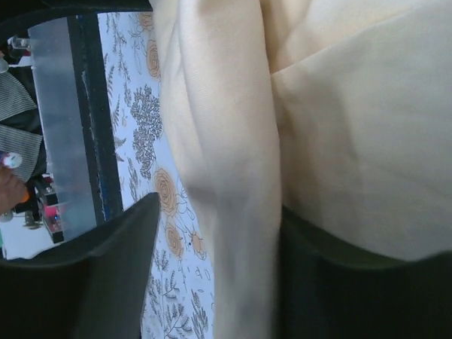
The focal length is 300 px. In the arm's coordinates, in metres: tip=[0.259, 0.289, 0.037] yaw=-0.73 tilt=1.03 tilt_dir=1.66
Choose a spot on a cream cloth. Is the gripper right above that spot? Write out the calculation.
Cream cloth: pixel (339, 62)
Spot straight below the gripper: (210, 198)
Error right in the image ≈ 0.055 m
Error up in the image ≈ 0.064 m
Image right, in the arm's axes = (cos(yaw), sin(yaw)) = (cos(-0.73), sin(-0.73)) = (0.745, -0.667)
Image up, in the arm's axes = (-sin(yaw), cos(yaw)) = (0.667, 0.745)
Move = error right * image right + error up * image up = 0.055 * (0.745, -0.667) + 0.064 * (0.667, 0.745) = (0.084, 0.011) m
New position = tip + move = (0.259, 0.289) + (0.084, 0.011) = (0.343, 0.300) m
Length of the move = sqrt(0.084^2 + 0.011^2) = 0.085 m
Lined up (within 0.02 m)? 0.085 >= 0.02, so no
